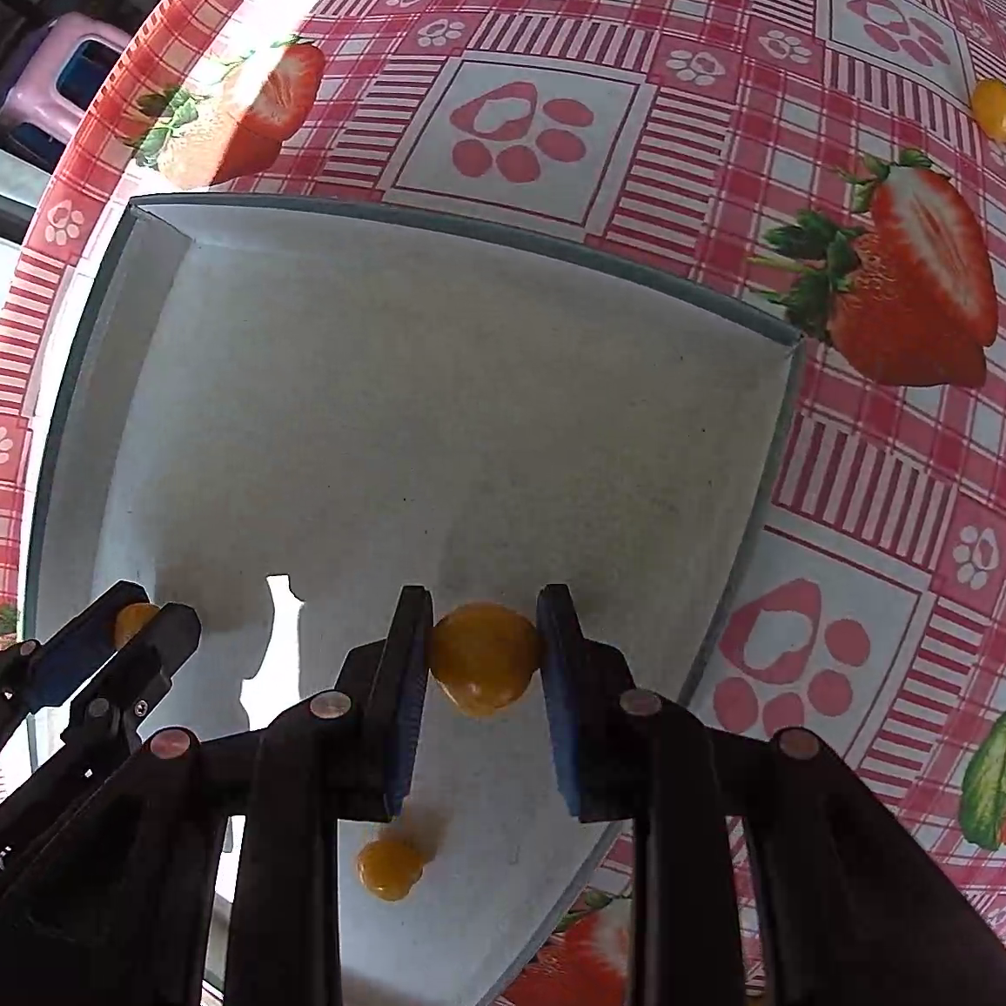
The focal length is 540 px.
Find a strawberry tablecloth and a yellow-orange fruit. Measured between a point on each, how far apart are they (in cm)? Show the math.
Strawberry tablecloth: pixel (521, 128), depth ≈ 14.5 cm
Yellow-orange fruit: pixel (484, 659), depth ≈ 10.8 cm
Difference in the image plane ≈ 14.8 cm
Depth difference = 14.5 − 10.8 = 3.7 cm
Straight-line distance = √(difference in the image plane² + depth difference²) = √(14.8² + 3.7²) = 15.3 cm
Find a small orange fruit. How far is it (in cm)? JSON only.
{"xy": [391, 868], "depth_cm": 12.1}
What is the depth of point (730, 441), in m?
0.12
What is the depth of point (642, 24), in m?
0.14
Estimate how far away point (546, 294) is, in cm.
12.5
